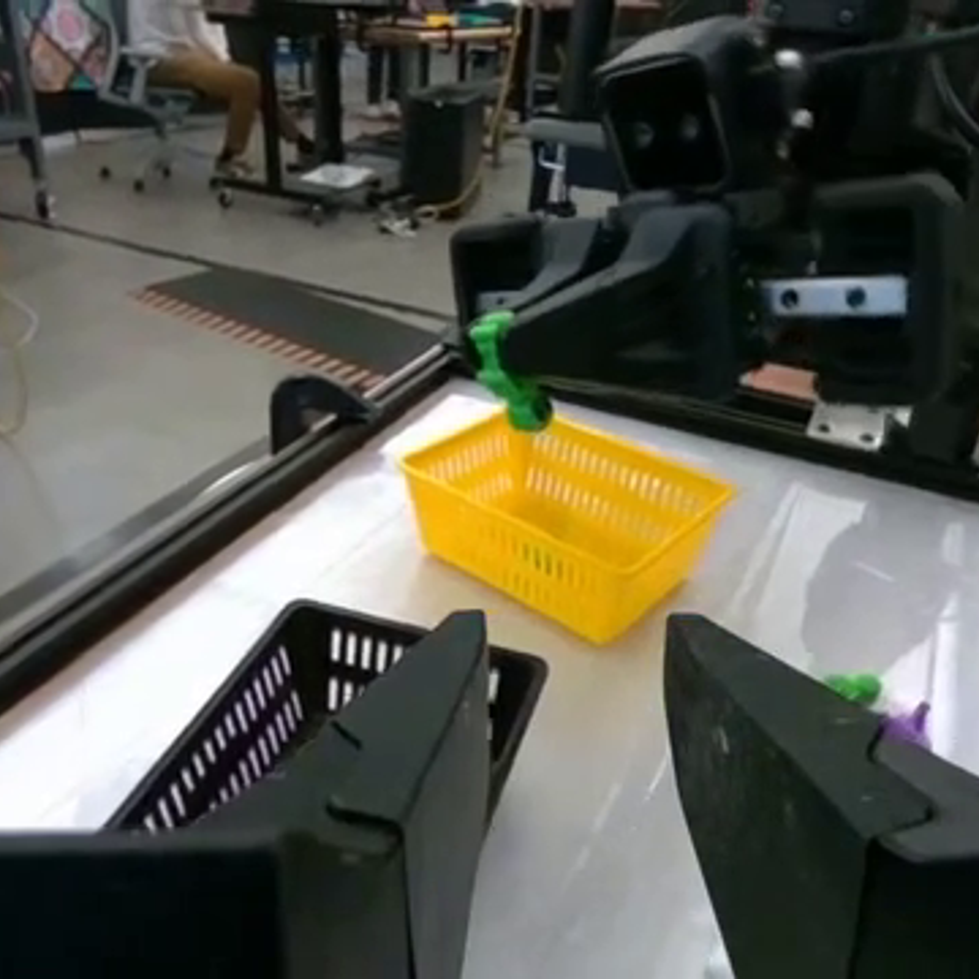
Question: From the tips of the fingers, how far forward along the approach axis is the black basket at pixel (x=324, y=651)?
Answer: 0.229 m.

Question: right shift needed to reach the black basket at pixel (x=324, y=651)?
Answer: No.

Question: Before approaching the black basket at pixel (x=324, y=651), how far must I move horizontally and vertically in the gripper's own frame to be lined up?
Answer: Left: 0.085 m / down: 0.132 m.

